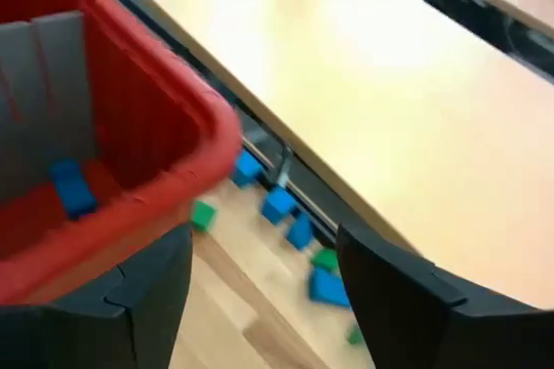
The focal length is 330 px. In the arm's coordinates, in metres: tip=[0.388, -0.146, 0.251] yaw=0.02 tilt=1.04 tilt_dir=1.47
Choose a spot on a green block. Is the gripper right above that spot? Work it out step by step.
Green block: pixel (203, 210)
Spot straight below the gripper: (204, 364)
Offset right in the picture ≈ -0.011 m
Offset up in the picture ≈ 0.163 m
Picture right, in the arm's axes = (cos(yaw), sin(yaw)) = (cos(0.02), sin(0.02)) = (1.000, 0.020)
Picture up, in the arm's axes = (-sin(yaw), cos(yaw)) = (-0.020, 1.000)
Move = offset right × picture right + offset up × picture up = -0.011 × (1.000, 0.020) + 0.163 × (-0.020, 1.000) = (-0.014, 0.163) m
New position = tip + move = (0.388, -0.146) + (-0.014, 0.163) = (0.374, 0.017) m
Distance to move = √((-0.014)² + 0.163²) = 0.164 m
Lined up (within 0.02 m)? 0.164 ≥ 0.02, so no
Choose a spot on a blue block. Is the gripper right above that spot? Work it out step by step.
Blue block: pixel (326, 283)
Spot straight below the gripper: (204, 364)
Offset right in the picture ≈ 0.132 m
Offset up in the picture ≈ 0.089 m
Picture right, in the arm's axes = (cos(yaw), sin(yaw)) = (cos(0.02), sin(0.02)) = (1.000, 0.020)
Picture up, in the arm's axes = (-sin(yaw), cos(yaw)) = (-0.020, 1.000)
Move = offset right × picture right + offset up × picture up = 0.132 × (1.000, 0.020) + 0.089 × (-0.020, 1.000) = (0.130, 0.092) m
New position = tip + move = (0.388, -0.146) + (0.130, 0.092) = (0.518, -0.054) m
Distance to move = √(0.130² + 0.092²) = 0.159 m
Lined up (within 0.02 m)? 0.159 ≥ 0.02, so no
